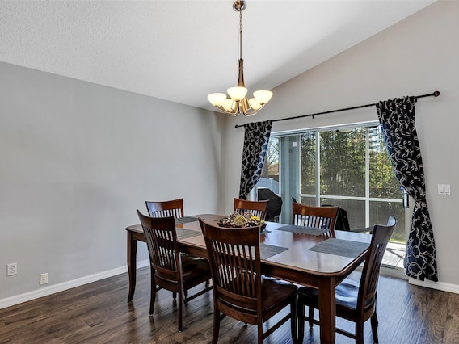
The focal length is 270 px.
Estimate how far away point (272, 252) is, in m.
1.99
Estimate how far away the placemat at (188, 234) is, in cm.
251.8
